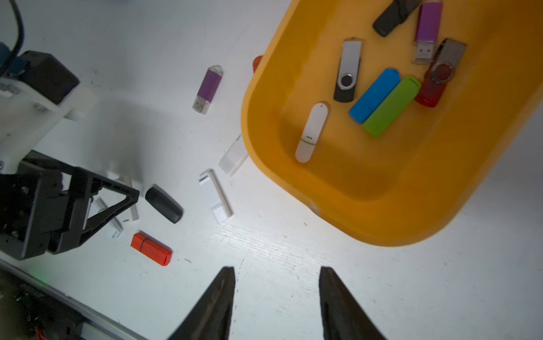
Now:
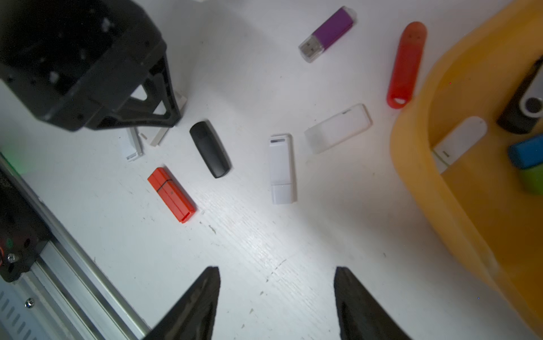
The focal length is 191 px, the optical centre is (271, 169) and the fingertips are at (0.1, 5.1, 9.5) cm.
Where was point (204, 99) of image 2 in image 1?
[149, 172]
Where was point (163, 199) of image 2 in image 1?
[146, 255]
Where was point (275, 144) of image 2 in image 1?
[202, 182]
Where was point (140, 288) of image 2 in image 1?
[157, 326]
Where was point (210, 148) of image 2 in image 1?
[163, 204]
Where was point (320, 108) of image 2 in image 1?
[224, 142]
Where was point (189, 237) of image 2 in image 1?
[175, 273]
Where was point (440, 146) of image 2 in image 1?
[304, 134]
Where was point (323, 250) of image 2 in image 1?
[265, 240]
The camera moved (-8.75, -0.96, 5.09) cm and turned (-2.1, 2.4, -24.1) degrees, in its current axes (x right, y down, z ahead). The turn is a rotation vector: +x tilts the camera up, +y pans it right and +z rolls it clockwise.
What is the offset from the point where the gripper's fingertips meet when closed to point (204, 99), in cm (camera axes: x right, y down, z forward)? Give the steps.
In image 1: (149, 172)
Lens distortion: small
Corrected for the turn = (149, 172) rotated by (2.1, -2.4, 24.1) degrees = (148, 112)
Parallax in x = 148 − 204 = -56 px
Pixels from centre = 148 − 271 = -123 px
Depth = (focal length × move right − pixels from centre × move ahead) ÷ parallax = (191 × (-8.75) − (-123) × 5.09) ÷ (-56) = (-1671.25 − (-626.07)) ÷ (-56) = -1045.18 ÷ (-56) = 18.7 cm
Right of the camera ≈ -6.5 cm
Down from the camera ≈ -6.3 cm
Offset = (right, down, depth) − fingertips = (-6.5, -6.3, 18.7) − (0.1, 5.1, 9.5) = (-6.6, -11.4, 9.2) cm
Between the fingers? no
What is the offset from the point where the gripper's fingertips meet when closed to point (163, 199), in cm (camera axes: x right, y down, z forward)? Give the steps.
In image 1: (146, 255)
Lens distortion: small
Corrected for the turn = (146, 255) rotated by (2.1, -2.4, 24.1) degrees = (112, 188)
Parallax in x = 112 − 163 = -51 px
Pixels from centre = 112 − 271 = -159 px
Depth = (focal length × move right − pixels from centre × move ahead) ÷ parallax = (191 × (-8.75) − (-159) × 5.09) ÷ (-51) = (-1671.25 − (-809.31)) ÷ (-51) = -861.94 ÷ (-51) = 16.9 cm
Right of the camera ≈ -9.5 cm
Down from the camera ≈ 2.5 cm
Offset = (right, down, depth) − fingertips = (-9.5, 2.5, 16.9) − (0.1, 5.1, 9.5) = (-9.6, -2.6, 7.4) cm
Between the fingers? no
